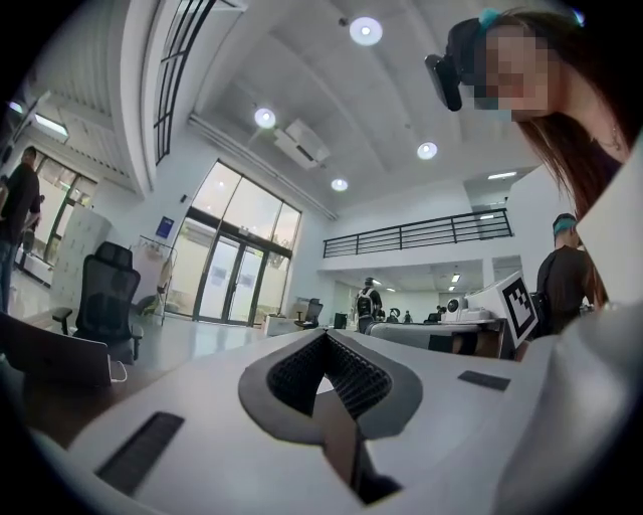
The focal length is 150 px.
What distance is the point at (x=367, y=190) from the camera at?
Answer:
approx. 531 cm
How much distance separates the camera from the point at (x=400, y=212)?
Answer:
approx. 428 cm
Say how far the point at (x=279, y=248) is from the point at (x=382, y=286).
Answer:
approx. 472 cm
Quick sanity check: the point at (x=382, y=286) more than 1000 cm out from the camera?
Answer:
no
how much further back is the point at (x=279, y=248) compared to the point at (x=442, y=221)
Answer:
approx. 135 cm
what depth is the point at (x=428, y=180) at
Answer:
approx. 391 cm
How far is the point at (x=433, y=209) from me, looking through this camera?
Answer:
approx. 361 cm
